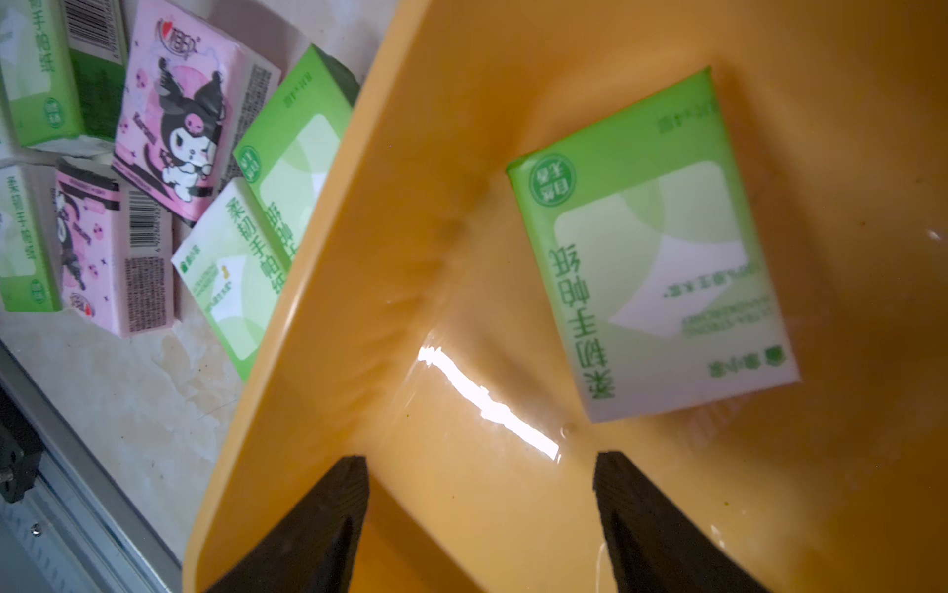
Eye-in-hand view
(1) If you stood beside the camera facing the same way as the lens, which side is the green-and-white pocket tissue pack at x=630, y=196 on, right or left?
Solution: right
(2) To set a sponge in the same half of the image as the pink pack at x=199, y=85, should the robot put it in the right or left half?
Solution: left
(3) Assuming they are the same real size, which would fill less of this camera's frame, the pink pack at x=199, y=85 or the green-and-white pocket tissue pack at x=630, y=196?
Solution: the pink pack
(4) If you cropped inward from the right edge of this photo, which would be cut off first, the green-and-white pocket tissue pack at x=630, y=196 or the pink pack at x=199, y=85?
Solution: the green-and-white pocket tissue pack
(5) If this scene were split into depth-ordered layers for compositing, would the layer for the pink pack at x=199, y=85 sit below the layer for the green-and-white pocket tissue pack at x=630, y=196?
Solution: yes
